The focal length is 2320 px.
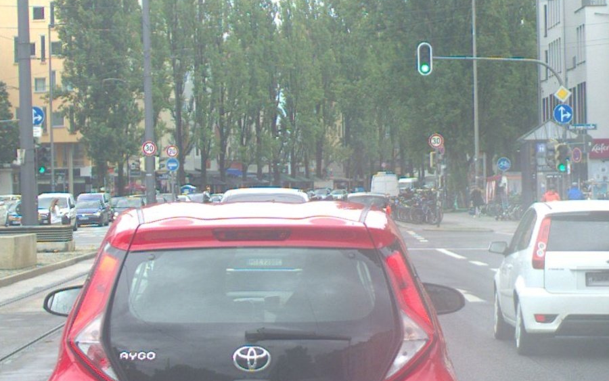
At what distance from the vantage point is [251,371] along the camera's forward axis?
813 centimetres

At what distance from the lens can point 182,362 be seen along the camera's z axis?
8137 mm

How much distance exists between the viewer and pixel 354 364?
26.8 feet

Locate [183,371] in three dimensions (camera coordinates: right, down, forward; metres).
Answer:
(-0.43, 0.63, 8.12)

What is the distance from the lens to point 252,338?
26.7ft

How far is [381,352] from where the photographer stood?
27.1 feet

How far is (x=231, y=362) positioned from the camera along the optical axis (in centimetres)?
810

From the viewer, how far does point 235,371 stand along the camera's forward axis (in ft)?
26.8

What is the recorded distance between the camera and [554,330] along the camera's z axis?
20949 mm

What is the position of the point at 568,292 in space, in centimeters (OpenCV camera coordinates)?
(239, 92, 2091)

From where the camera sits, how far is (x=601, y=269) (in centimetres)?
2088
